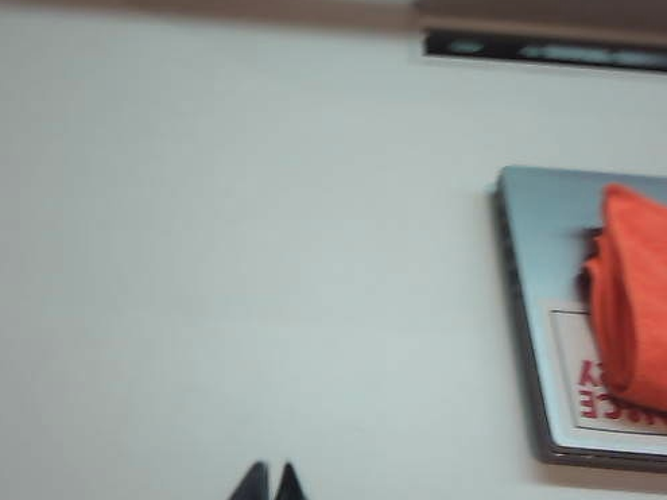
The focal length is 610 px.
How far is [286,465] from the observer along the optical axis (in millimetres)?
290

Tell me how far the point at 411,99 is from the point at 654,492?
0.375 m

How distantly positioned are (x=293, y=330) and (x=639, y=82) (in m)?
0.456

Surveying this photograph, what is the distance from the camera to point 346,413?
1.107ft

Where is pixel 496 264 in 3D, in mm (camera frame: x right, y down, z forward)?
(113, 10, 424)

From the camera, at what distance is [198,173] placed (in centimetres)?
47.5

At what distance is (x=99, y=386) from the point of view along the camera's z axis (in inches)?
13.43

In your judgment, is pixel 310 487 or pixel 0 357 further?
pixel 0 357

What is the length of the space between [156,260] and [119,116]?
7.03 inches

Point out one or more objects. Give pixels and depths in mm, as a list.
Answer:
- white-and-red sticker [578,384]: 336 mm
- laptop [538,221]: 424 mm

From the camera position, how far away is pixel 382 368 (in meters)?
0.359

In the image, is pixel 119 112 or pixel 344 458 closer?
pixel 344 458

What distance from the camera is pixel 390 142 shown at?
518 mm

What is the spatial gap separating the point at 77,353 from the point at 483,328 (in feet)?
0.798

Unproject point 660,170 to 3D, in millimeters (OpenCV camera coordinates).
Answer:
(271, -66, 508)

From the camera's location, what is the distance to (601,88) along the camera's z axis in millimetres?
595

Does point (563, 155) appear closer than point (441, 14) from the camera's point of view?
Yes

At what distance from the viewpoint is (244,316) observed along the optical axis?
0.381 m
